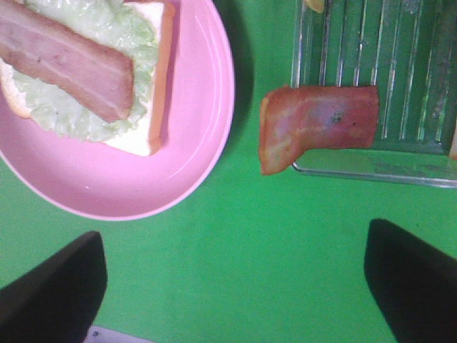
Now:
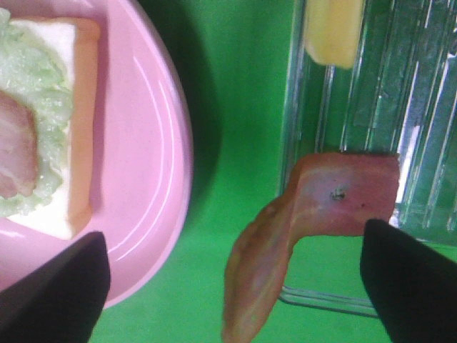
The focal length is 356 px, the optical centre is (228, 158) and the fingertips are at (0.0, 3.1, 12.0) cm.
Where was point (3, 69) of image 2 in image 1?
[117, 32]
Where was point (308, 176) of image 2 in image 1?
[313, 101]
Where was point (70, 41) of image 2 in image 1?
[160, 13]
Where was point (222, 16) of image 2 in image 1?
out of view
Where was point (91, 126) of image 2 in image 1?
[166, 76]
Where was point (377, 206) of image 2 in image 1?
[364, 124]
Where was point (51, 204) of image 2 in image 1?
[137, 128]
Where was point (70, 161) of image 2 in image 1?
[153, 96]
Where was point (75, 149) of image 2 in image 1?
[156, 88]
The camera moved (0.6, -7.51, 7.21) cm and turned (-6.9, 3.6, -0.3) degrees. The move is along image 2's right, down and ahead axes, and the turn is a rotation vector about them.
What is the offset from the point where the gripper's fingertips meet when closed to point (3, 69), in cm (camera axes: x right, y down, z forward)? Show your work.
Match in image 1: (117, 32)
Lens distortion: small
Without the rotation = (117, 32) rotated by (6.9, -3.6, 0.3) degrees = (86, -23)
Parallax in y = -23 - 69 = -92 px
Pixels from centre = -23 - 158 = -181 px
Depth = (focal length × move down - pixels from centre × move ahead) / parallax = (356 × (-7.51) - (-181) × 7.21) / (-92) = (-2673.56 - (-1305.01)) / (-92) = -1368.55 / (-92) = 14.9 cm
Right of the camera ≈ -9.3 cm
Down from the camera ≈ -3.7 cm
Offset = (right, down, depth) - fingertips = (-9.3, -3.7, 14.9) - (0.0, 3.1, 12.0) = (-9.3, -6.8, 2.9) cm
Would the fingertips close on that exact spot? no
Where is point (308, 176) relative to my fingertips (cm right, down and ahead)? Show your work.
Match in image 1: (313, 101)
Lens distortion: small
Without the rotation = (313, 101) rotated by (6.9, -3.6, 0.3) degrees = (292, 57)
Parallax in y = 57 - 176 = -119 px
Pixels from centre = 57 - 158 = -101 px
Depth = (focal length × move down - pixels from centre × move ahead) / parallax = (356 × (-7.51) - (-101) × 7.21) / (-119) = (-2673.56 - (-728.21)) / (-119) = -1945.35 / (-119) = 16.3 cm
Right of the camera = (x - centre x) × depth / focal length = (308 - 228) × 16.3 / 356 = 3.7 cm
Down from the camera = (y - centre y) × depth / focal length = (176 - 158) × 16.3 / 356 = 0.8 cm
Offset = (right, down, depth) - fingertips = (3.7, 0.8, 16.3) - (0.0, 3.1, 12.0) = (3.7, -2.3, 4.3) cm
Would the fingertips close on that exact spot? no
